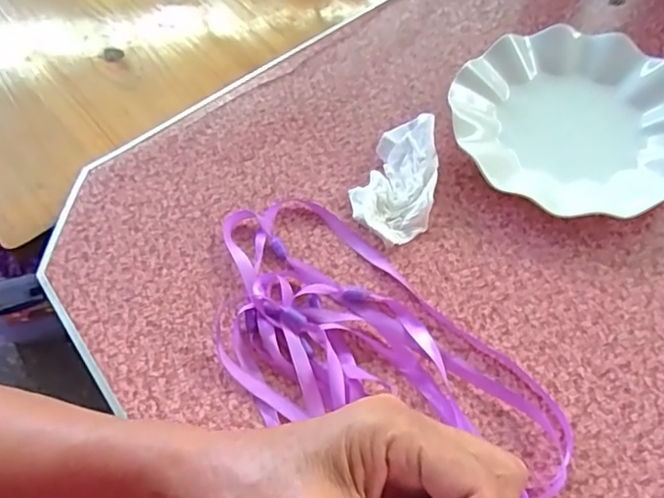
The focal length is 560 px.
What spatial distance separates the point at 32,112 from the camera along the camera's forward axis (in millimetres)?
557

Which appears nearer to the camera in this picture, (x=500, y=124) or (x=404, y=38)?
(x=500, y=124)

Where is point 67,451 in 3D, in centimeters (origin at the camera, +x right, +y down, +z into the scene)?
(-12.2, 9.4, 26.8)

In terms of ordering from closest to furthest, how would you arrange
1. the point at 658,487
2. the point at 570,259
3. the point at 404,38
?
the point at 658,487 < the point at 570,259 < the point at 404,38

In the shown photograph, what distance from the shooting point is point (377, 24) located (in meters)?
0.51

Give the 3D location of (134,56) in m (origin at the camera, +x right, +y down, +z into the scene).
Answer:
(-0.260, -0.254, 0.761)

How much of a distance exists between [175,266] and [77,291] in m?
0.07

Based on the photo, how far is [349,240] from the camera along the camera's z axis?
409mm

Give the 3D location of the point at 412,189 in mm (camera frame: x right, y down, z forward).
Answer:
(59, -44, 411)

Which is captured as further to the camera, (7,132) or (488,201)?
(7,132)

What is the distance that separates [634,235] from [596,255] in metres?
0.03

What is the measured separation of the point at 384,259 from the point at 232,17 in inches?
18.76

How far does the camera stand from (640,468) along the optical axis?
317 millimetres

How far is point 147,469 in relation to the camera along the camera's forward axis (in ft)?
0.81

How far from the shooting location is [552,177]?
1.360 ft

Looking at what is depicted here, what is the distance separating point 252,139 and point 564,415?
307 mm

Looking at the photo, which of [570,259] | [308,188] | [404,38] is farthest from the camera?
[404,38]

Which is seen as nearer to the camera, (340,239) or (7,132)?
(340,239)

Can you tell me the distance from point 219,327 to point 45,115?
1.023 ft

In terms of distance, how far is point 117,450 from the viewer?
0.857 feet

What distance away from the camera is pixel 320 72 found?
1.609 feet

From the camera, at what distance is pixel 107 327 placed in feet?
1.28

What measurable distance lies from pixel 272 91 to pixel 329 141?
0.07m
